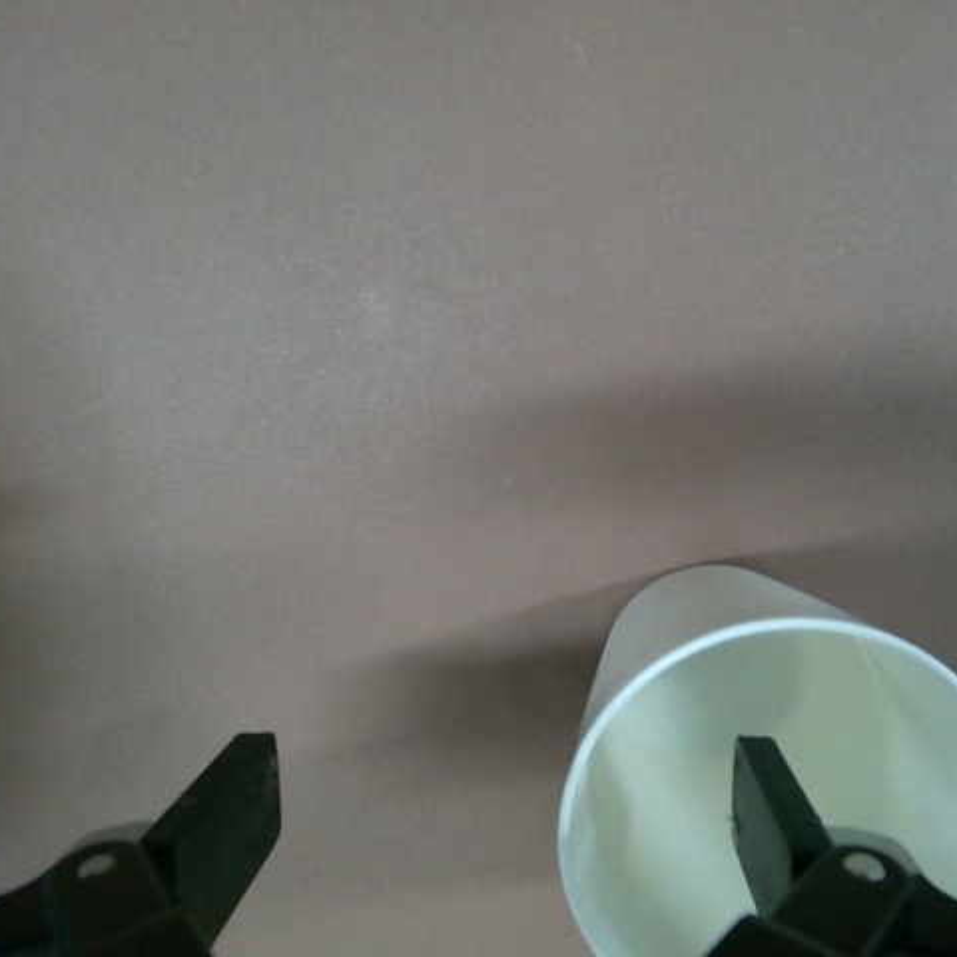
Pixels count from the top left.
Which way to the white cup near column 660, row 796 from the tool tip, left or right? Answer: right
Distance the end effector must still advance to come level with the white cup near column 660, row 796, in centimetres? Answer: 3.0 centimetres
